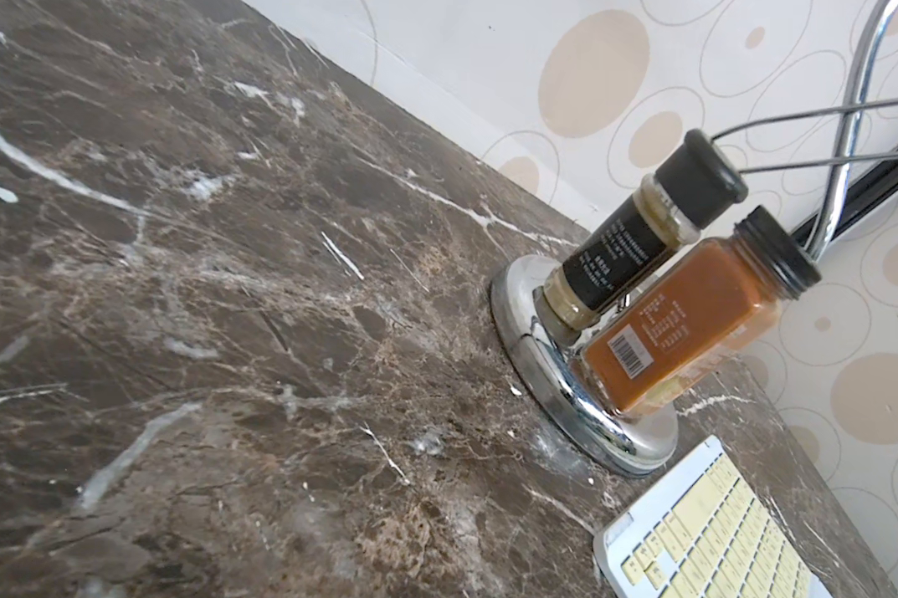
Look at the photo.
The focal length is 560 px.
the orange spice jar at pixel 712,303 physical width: 0.046 meters
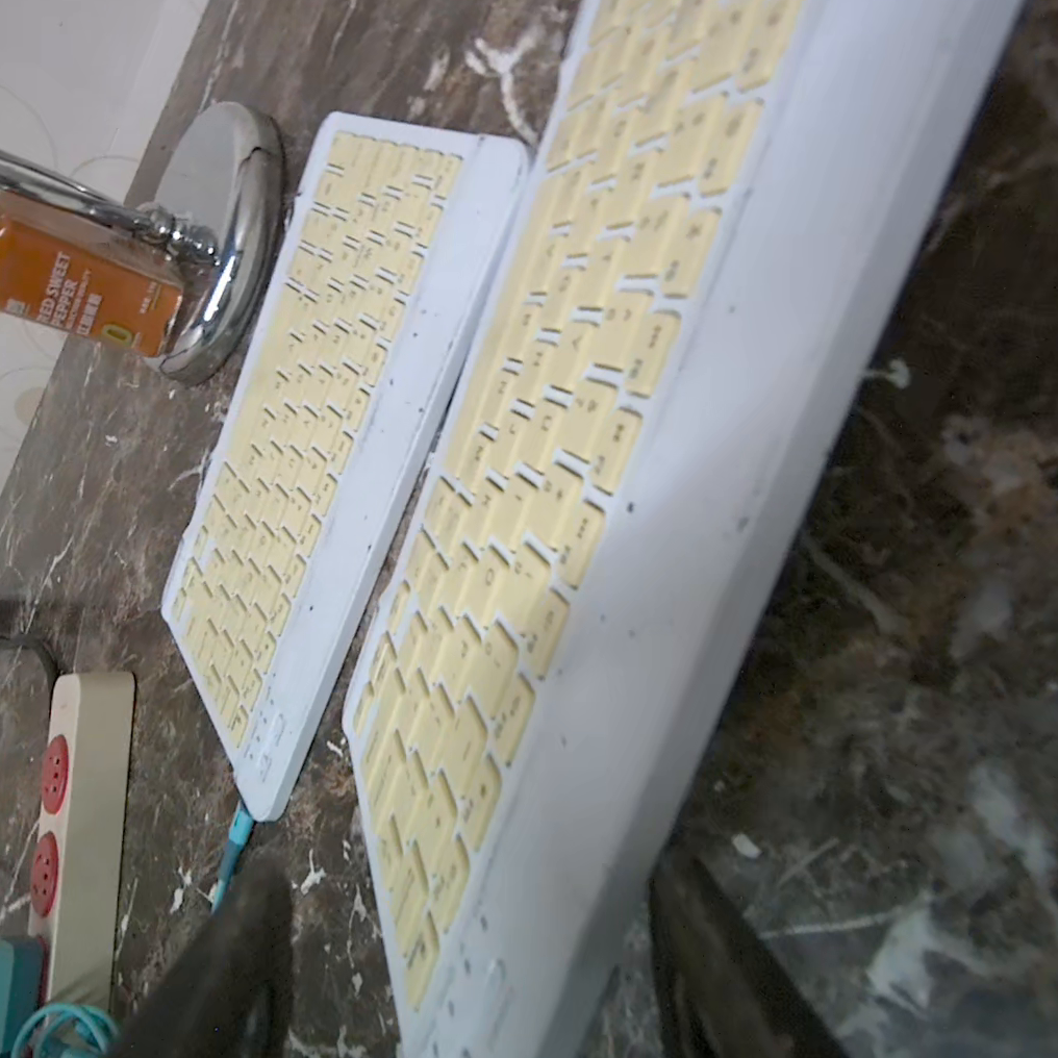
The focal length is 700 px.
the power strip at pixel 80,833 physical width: 0.044 meters
